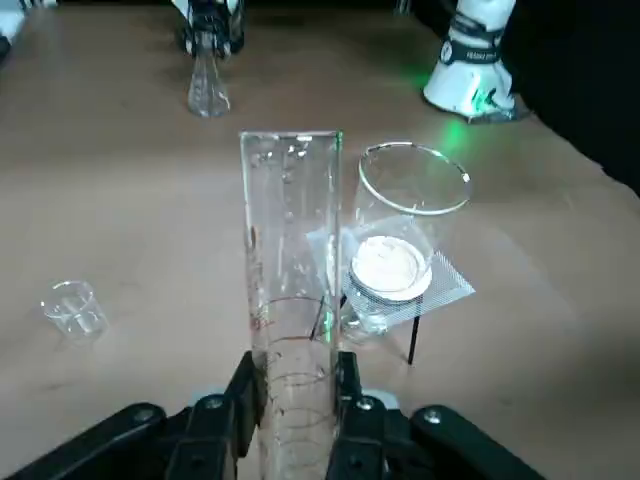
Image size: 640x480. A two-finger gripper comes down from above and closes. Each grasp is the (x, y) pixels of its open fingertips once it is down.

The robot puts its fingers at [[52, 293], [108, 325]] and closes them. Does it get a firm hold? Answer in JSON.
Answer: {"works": true}

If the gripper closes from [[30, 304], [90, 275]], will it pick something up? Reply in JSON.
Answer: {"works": false, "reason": "misses"}

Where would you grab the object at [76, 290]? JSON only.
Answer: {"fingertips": [[45, 328], [105, 295]]}

